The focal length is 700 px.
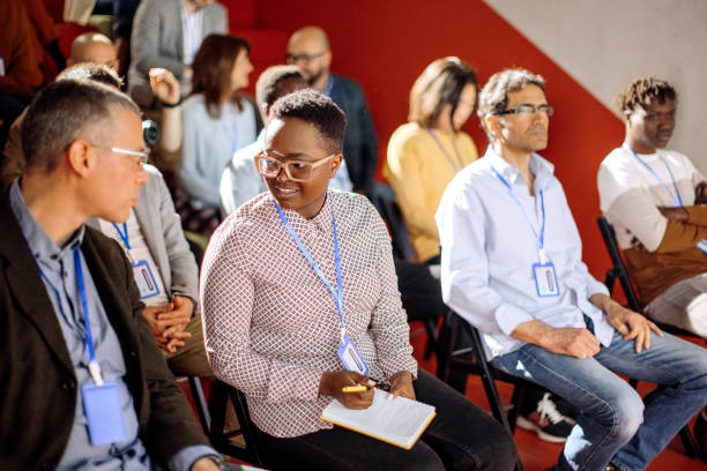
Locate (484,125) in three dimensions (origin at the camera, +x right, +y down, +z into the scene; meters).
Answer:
(0.55, -0.47, 2.96)

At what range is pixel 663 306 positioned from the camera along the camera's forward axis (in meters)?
3.13

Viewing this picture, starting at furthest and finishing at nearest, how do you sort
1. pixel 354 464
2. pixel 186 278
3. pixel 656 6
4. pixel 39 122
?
pixel 656 6
pixel 186 278
pixel 354 464
pixel 39 122

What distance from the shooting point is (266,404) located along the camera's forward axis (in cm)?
194

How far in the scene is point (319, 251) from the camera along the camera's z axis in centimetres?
200

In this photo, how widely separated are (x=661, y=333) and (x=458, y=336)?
86 centimetres

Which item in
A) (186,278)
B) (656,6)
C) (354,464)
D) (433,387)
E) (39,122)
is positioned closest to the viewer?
(39,122)

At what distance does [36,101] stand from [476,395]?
2627 mm

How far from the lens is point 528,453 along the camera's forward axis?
3010mm

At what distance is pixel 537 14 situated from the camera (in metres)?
4.32

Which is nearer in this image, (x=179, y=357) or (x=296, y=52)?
(x=179, y=357)

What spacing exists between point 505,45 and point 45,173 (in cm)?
361

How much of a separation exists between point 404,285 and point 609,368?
1091 millimetres

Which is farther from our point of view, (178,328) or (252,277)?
(178,328)

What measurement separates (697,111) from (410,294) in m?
1.91

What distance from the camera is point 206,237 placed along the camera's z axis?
3580mm

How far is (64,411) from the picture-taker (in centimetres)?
139

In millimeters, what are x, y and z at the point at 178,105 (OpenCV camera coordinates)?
(-912, -677, 3650)

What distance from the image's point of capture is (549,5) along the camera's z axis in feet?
14.0

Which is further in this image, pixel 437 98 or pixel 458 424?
pixel 437 98

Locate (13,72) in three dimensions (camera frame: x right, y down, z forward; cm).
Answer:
(-201, -96, 413)

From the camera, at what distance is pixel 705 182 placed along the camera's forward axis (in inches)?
143

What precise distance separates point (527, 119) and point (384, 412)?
1.46m
